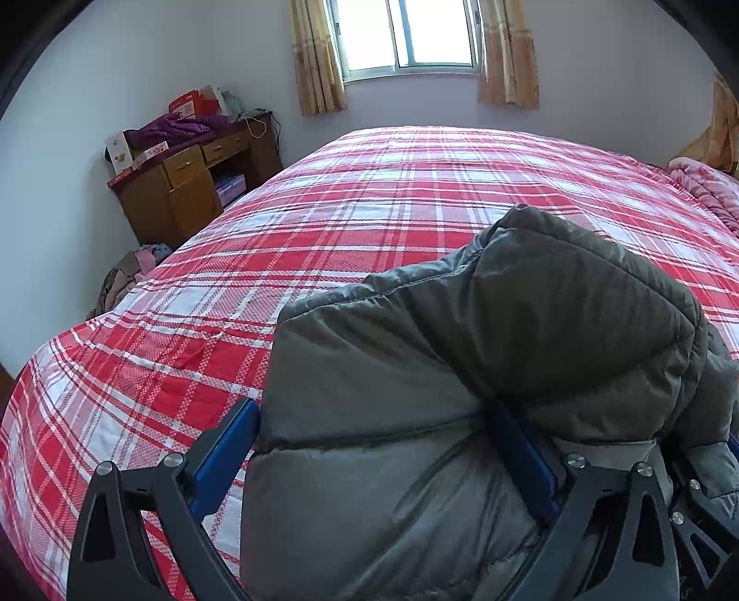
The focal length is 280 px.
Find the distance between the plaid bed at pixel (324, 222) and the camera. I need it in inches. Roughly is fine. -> ~13 inches
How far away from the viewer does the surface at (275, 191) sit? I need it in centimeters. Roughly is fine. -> ~47 centimeters
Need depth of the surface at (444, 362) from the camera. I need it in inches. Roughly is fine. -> ~4 inches
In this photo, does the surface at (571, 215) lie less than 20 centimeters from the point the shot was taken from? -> no
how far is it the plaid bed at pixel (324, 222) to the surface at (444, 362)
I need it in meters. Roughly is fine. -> ~0.27 meters
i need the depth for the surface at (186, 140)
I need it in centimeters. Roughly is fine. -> ~104 centimeters
